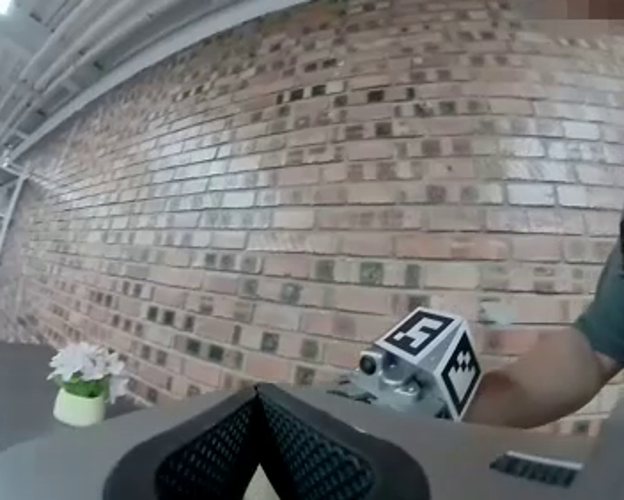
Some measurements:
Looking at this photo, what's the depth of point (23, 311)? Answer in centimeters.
Somewhere near 104.3 centimeters.

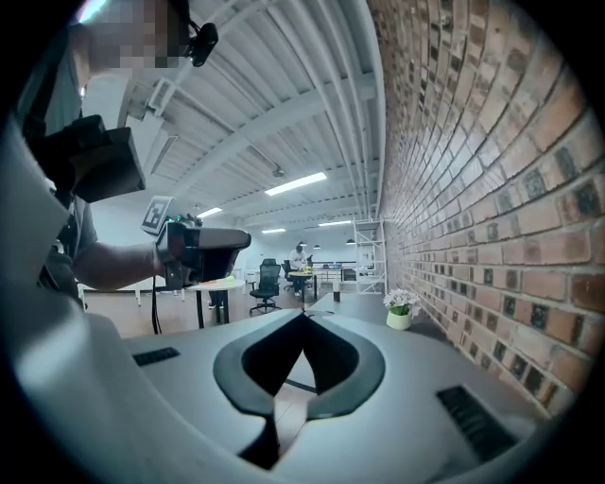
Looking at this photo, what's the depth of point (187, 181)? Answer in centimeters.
Somewhere near 245.8 centimeters.

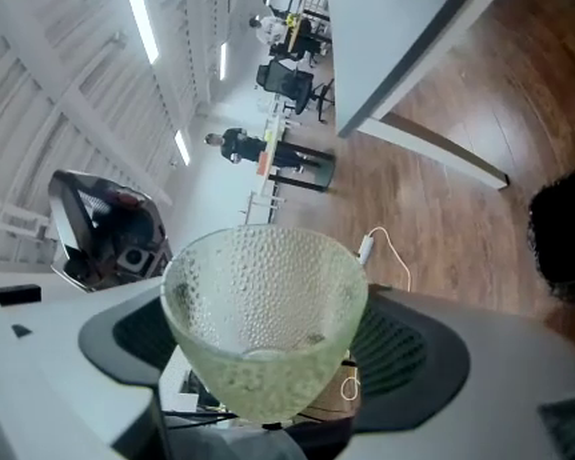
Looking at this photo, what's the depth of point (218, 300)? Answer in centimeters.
Somewhere near 11.1 centimeters.

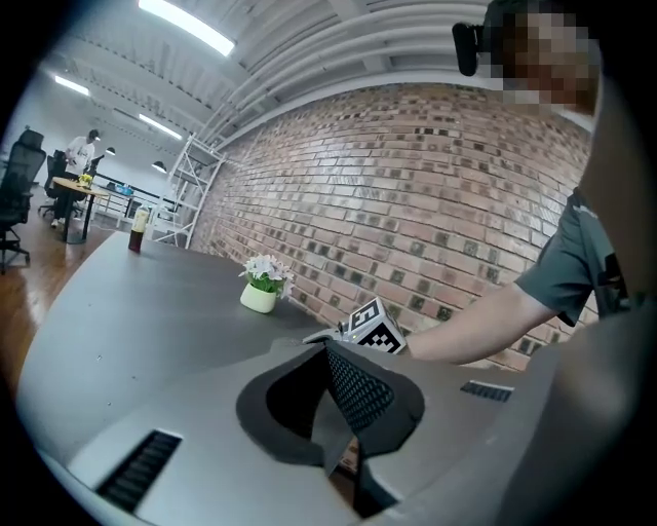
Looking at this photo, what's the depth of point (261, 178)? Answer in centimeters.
Somewhere near 114.6 centimeters.

